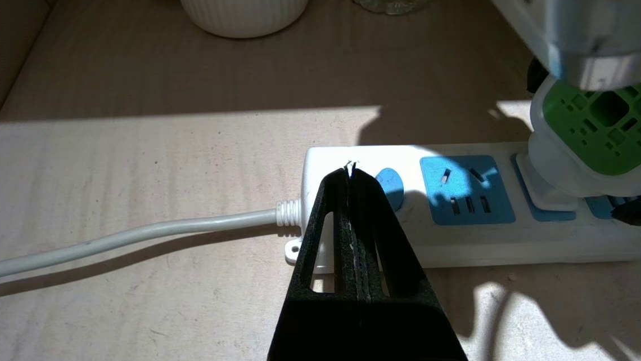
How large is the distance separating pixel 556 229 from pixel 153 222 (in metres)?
0.187

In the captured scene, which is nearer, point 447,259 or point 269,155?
point 447,259

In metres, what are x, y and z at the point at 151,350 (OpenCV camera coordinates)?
(-0.075, 0.075, 0.157)

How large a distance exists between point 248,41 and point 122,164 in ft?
0.399

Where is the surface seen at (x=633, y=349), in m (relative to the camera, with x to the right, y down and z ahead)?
(0.135, 0.073, 0.156)

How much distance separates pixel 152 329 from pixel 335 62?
0.635 feet

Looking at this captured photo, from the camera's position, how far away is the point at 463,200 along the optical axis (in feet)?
0.505

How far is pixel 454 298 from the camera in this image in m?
0.166

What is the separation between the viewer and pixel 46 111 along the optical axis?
0.225m

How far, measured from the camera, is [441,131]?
0.222 m

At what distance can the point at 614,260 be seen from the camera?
165 mm

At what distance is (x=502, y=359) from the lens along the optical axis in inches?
6.05

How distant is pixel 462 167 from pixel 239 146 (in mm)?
123

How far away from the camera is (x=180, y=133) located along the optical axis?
21.9 centimetres

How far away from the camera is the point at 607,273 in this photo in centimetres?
17.2

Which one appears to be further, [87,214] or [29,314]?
[87,214]

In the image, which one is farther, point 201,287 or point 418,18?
point 418,18

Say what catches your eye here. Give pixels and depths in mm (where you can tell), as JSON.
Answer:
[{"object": "white power strip", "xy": [462, 245], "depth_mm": 147}, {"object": "blue button", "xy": [392, 186]}]
